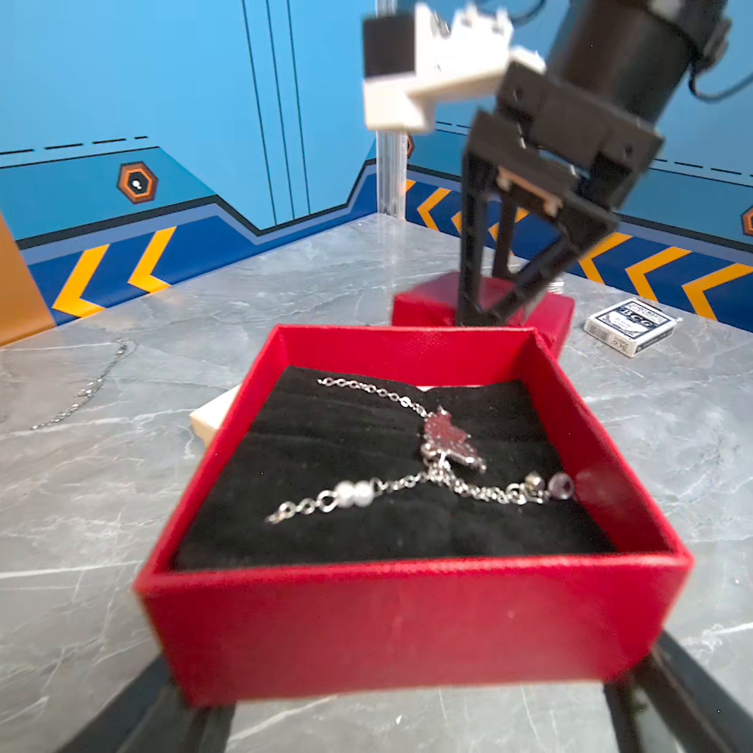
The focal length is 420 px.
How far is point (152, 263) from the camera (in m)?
0.56
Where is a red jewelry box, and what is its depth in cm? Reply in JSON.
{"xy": [258, 613], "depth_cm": 5.8}
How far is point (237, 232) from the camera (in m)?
0.64
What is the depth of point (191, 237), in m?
0.59
